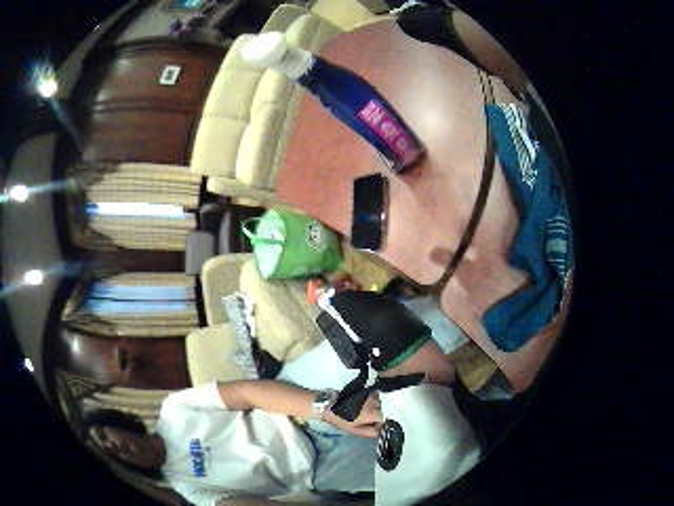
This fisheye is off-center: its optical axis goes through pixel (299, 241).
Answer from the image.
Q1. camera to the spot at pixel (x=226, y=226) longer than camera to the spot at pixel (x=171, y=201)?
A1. No.

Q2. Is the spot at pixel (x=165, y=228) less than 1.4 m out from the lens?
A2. No.

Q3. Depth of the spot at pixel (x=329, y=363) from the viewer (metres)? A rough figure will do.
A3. 0.3

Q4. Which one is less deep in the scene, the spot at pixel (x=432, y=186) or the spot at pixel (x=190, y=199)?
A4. spot at pixel (x=432, y=186)

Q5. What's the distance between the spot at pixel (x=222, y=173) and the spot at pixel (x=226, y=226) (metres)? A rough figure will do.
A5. 0.5

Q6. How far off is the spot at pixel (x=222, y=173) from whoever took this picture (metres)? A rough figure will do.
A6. 1.3

